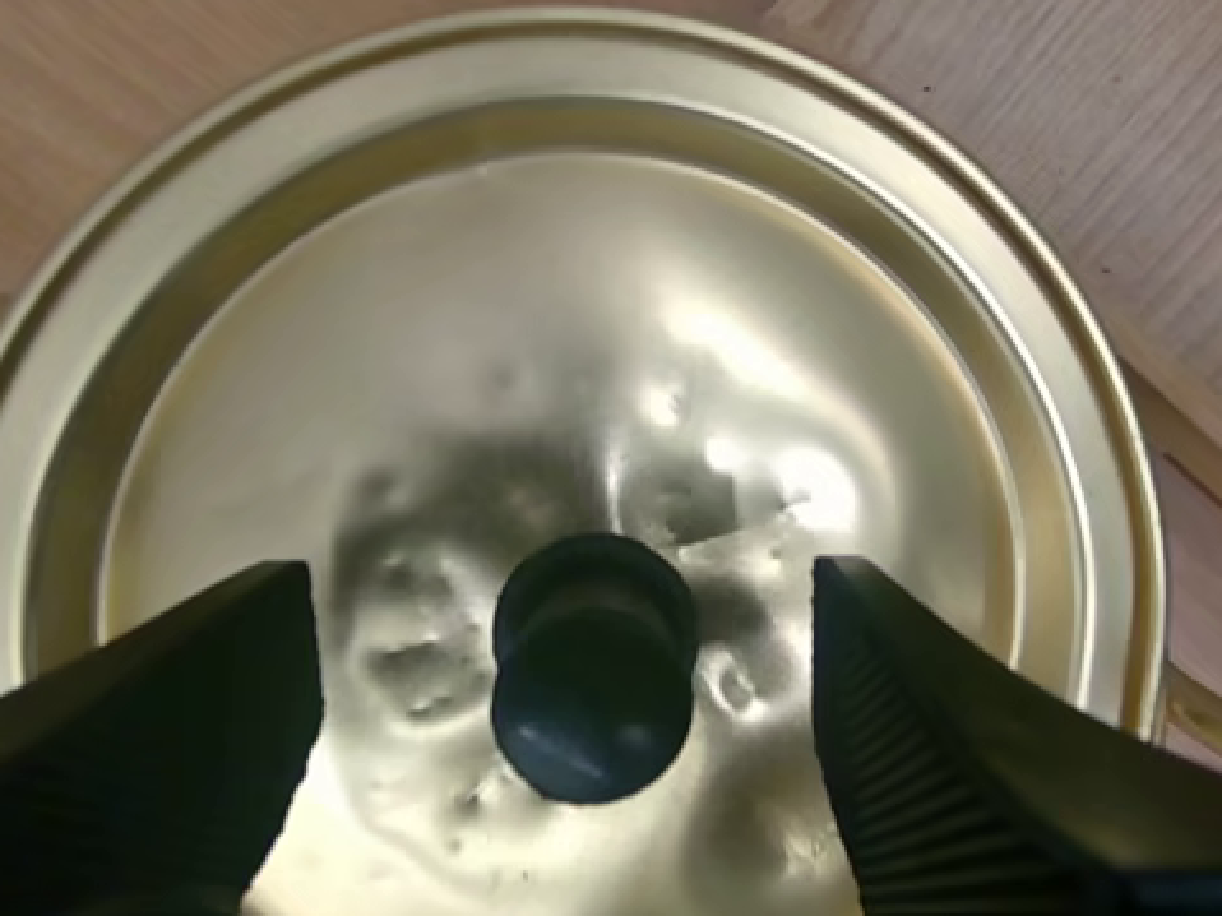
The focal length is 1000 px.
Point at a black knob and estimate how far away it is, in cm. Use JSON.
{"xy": [593, 662], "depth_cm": 11.3}
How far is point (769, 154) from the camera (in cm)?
13.9
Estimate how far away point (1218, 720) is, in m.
0.148
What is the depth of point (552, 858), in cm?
14.0
